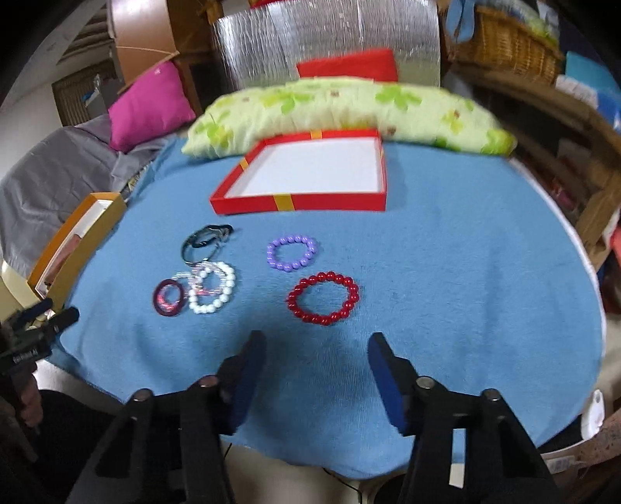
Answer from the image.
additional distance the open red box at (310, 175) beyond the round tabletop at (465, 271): 15.8 centimeters
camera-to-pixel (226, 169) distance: 48.4 centimeters
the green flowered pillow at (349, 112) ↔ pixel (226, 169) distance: 29.9 centimeters
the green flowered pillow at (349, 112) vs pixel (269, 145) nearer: the green flowered pillow at (349, 112)
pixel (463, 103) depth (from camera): 37.8 centimeters
